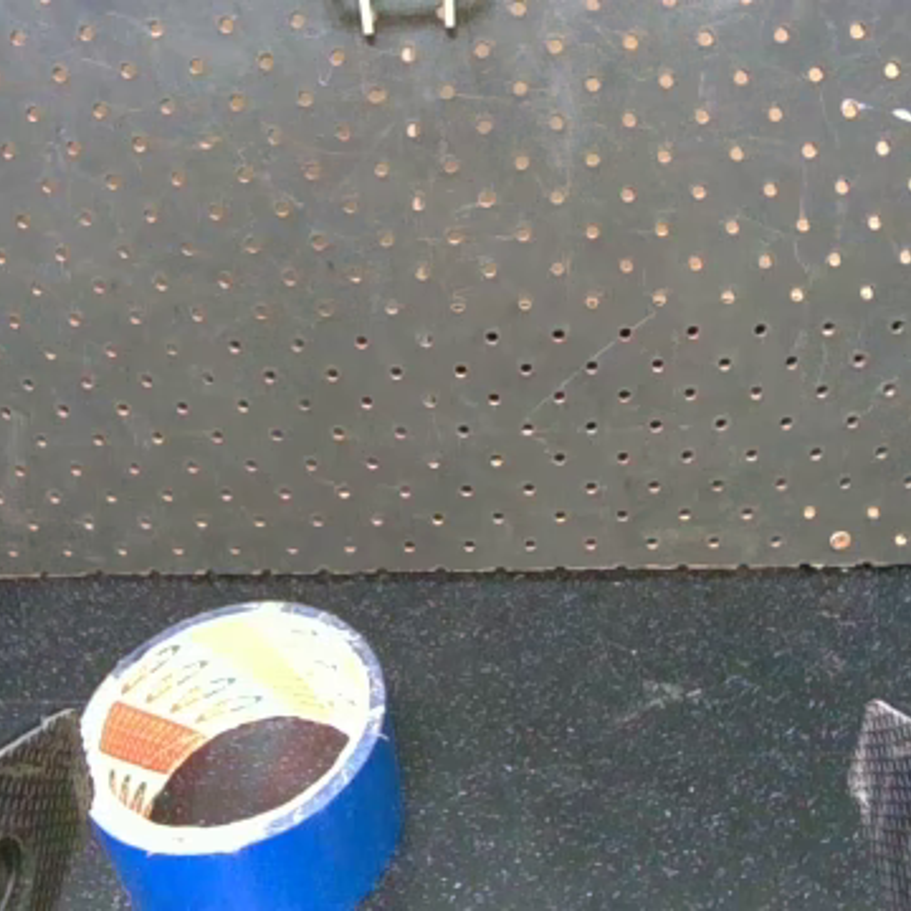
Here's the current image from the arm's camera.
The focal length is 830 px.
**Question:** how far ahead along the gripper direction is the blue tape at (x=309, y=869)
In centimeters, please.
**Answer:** 6.6 centimeters in the pointing direction.

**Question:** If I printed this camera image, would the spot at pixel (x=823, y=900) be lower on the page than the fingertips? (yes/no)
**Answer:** Yes.

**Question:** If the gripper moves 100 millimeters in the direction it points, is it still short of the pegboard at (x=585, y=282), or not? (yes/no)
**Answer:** Yes

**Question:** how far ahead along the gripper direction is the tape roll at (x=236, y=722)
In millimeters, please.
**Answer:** About 141 millimeters.

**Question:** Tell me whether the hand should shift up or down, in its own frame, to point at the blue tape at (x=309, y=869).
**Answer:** In the end effector's frame, the vertical direction toward the blue tape at (x=309, y=869) is down.

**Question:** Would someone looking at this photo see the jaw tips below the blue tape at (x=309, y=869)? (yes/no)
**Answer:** No.

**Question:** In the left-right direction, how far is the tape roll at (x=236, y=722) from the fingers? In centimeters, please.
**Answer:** 8.6 centimeters left to line up with the tape roll at (x=236, y=722).

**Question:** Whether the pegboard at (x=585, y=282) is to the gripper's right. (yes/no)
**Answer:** Yes

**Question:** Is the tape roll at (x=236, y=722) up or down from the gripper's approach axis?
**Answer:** In the end effector's frame, the vertical direction toward the tape roll at (x=236, y=722) is down.

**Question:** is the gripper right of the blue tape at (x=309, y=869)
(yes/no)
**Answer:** Yes

